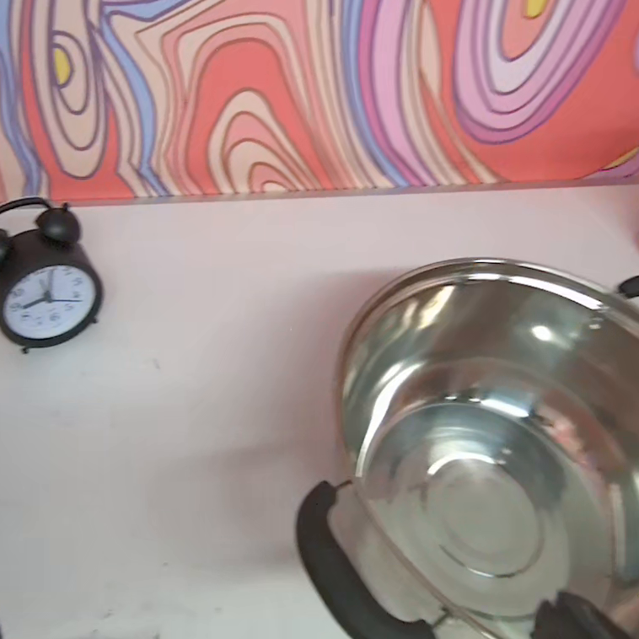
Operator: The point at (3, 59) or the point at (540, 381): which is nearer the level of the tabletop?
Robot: the point at (540, 381)
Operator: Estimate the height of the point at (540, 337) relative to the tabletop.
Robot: 7.3 cm
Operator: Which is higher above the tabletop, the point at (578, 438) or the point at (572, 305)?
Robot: the point at (572, 305)
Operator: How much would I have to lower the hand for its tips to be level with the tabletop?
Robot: 28.7 cm
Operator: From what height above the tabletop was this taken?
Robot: 39.1 cm
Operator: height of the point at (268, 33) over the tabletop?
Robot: 15.5 cm
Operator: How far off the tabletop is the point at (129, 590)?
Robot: 0.0 cm
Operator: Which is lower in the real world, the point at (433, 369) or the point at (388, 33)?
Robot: the point at (433, 369)
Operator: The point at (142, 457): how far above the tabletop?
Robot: 0.0 cm
